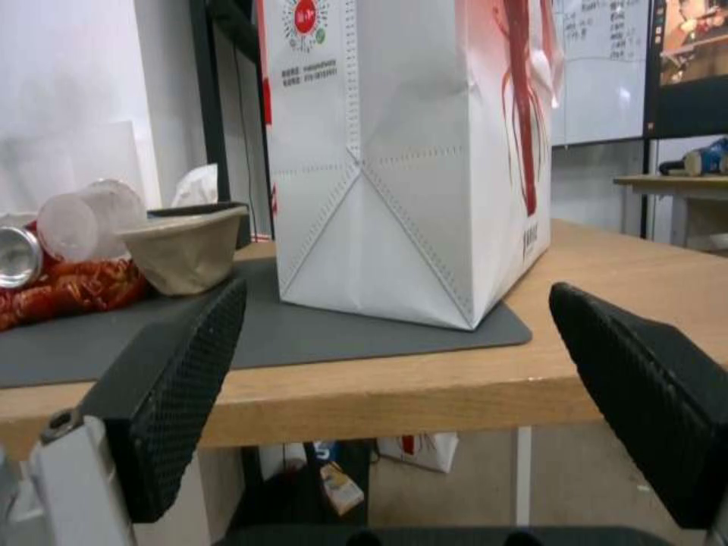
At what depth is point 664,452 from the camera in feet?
0.264

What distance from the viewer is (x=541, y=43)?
33.9cm

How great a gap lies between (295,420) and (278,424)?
0.034ft

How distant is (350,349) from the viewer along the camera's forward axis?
0.879ft

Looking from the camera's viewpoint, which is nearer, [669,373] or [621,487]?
[669,373]

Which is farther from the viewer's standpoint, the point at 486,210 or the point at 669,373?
the point at 486,210

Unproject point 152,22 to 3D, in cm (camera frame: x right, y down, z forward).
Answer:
(-51.8, -46.3, 88.8)

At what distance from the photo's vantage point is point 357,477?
4.240ft

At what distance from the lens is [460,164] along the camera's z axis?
253 mm

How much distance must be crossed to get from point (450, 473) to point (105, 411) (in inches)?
58.67

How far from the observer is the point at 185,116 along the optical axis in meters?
1.016

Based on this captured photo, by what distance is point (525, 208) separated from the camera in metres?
0.340

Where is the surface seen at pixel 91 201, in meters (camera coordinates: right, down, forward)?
(-0.322, -0.067, 0.432)

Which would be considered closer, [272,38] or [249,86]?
[272,38]

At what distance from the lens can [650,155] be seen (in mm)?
2514

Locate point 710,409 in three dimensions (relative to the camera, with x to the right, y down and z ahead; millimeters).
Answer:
(66, 19, 71)

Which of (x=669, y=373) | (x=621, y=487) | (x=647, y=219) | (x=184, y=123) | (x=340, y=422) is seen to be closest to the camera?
(x=669, y=373)

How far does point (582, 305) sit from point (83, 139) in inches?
41.49

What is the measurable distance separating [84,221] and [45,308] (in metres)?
0.083

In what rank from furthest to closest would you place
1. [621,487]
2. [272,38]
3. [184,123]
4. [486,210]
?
[621,487], [184,123], [272,38], [486,210]

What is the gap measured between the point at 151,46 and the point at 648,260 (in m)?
1.038

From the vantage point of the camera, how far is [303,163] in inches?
13.43

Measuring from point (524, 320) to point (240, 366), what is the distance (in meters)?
0.213
